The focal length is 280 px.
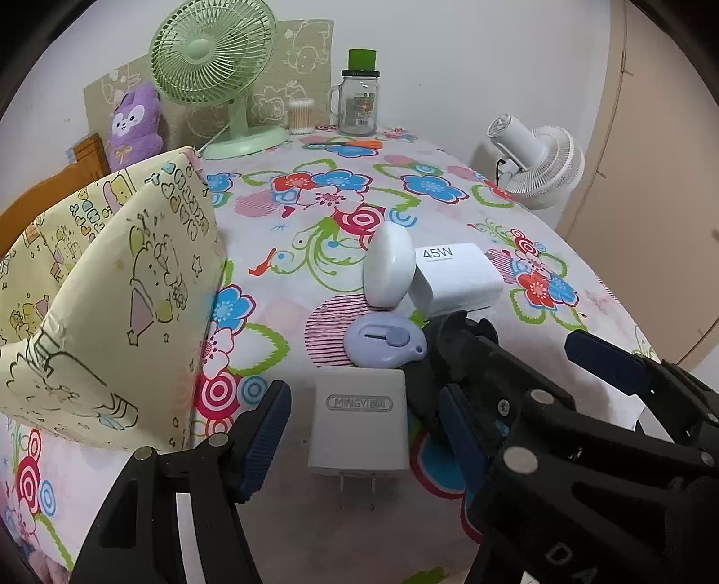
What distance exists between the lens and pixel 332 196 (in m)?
0.266

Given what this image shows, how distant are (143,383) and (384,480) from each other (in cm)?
10.9

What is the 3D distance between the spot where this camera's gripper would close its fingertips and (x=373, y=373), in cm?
1.7

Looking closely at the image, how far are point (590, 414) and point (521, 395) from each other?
12.2 centimetres

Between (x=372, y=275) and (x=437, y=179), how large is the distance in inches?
9.44

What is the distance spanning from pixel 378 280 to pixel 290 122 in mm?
510

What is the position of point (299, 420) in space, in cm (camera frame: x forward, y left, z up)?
(12.5, 3.1, -5.1)

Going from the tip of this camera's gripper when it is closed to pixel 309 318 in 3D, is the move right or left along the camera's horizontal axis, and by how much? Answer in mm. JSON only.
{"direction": "left", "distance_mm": 31}

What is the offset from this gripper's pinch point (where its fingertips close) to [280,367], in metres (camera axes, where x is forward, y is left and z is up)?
(0.013, 0.044, 0.006)

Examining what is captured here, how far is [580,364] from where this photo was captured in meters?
0.113

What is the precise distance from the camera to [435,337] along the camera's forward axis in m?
0.142

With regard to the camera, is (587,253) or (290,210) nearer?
(290,210)

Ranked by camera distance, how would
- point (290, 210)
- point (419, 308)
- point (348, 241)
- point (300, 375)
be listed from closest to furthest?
point (300, 375)
point (419, 308)
point (348, 241)
point (290, 210)

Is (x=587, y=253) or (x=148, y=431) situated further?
(x=587, y=253)

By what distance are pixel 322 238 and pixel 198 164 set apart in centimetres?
11.6

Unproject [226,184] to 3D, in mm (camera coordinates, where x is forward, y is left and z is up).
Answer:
(297, 174, 167)

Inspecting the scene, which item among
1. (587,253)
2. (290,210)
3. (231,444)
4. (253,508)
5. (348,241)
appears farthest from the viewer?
(587,253)

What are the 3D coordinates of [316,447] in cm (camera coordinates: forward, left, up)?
(9.6, 1.7, -5.1)

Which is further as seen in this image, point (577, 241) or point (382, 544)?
point (577, 241)

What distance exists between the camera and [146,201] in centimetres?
8.3

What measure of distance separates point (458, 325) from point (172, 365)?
5.73 inches

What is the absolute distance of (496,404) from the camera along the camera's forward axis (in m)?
0.074

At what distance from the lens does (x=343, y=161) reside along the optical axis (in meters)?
0.349

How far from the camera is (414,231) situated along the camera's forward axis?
0.761 ft

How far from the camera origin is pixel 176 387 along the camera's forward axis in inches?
4.07

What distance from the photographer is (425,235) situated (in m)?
0.229

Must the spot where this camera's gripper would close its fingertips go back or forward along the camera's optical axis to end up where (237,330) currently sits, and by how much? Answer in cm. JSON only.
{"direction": "forward", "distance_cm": 2.6}
